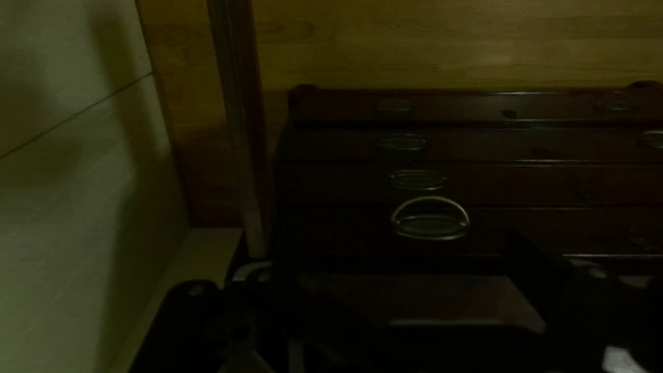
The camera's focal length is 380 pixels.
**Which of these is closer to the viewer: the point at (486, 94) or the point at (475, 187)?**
the point at (475, 187)

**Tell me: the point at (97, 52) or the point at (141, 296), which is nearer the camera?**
the point at (97, 52)

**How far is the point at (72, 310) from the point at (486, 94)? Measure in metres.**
1.107 m

